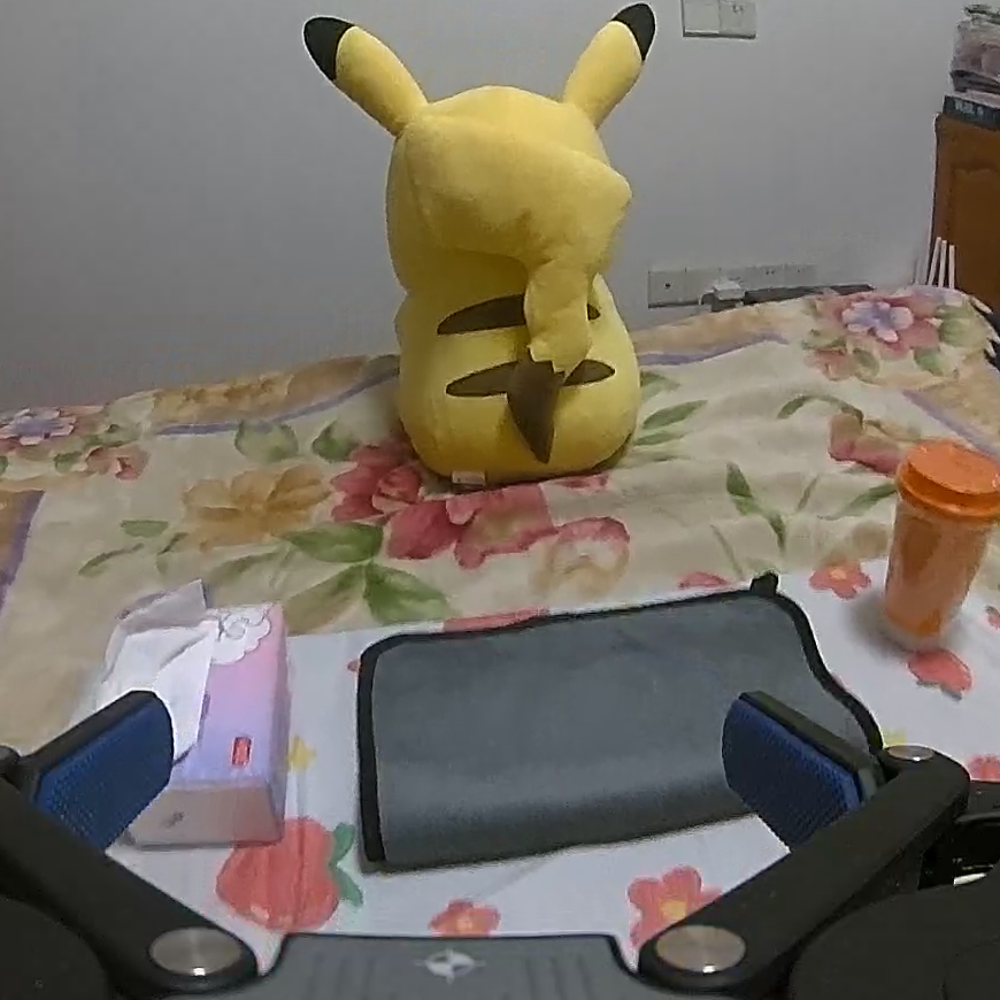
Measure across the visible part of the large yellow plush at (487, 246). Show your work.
True size ≈ 36.2 cm
Edge pixels: (481, 87), (498, 480)
Size in the image = √((498 − 481)² + (480 − 87)²) = 393 px
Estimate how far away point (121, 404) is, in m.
1.009
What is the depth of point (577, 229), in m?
0.679
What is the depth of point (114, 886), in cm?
6.8
